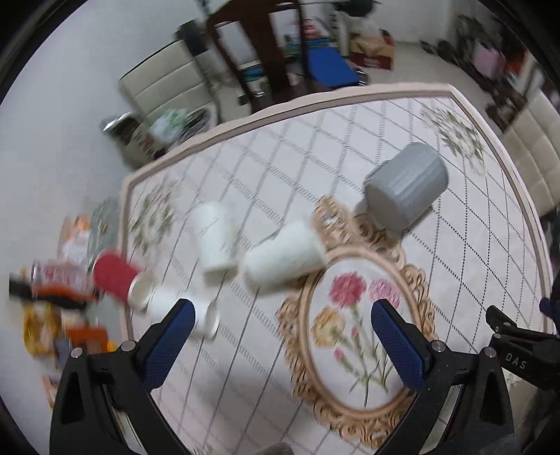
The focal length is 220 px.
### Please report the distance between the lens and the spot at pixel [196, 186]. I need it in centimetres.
about 38.0 centimetres

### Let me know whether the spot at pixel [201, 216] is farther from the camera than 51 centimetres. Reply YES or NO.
NO

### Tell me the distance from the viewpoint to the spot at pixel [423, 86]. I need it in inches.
about 13.6 inches

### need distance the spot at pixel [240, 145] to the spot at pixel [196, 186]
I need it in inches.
about 4.5 inches

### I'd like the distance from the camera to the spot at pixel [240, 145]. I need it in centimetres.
about 38.5 centimetres

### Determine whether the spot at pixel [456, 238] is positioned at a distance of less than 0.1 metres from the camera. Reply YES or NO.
NO

